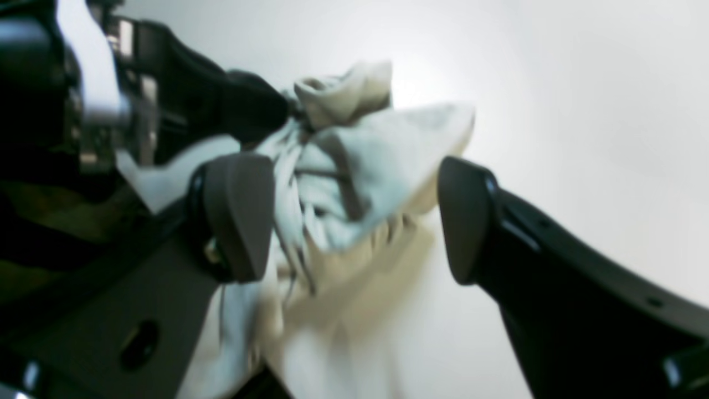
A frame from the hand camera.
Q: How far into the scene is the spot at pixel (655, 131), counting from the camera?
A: 0.237 m
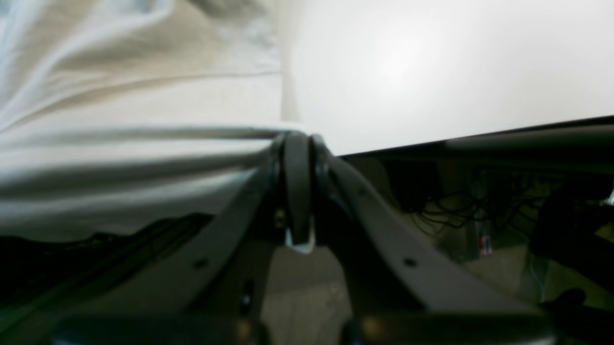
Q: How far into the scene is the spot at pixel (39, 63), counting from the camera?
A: 0.137 m
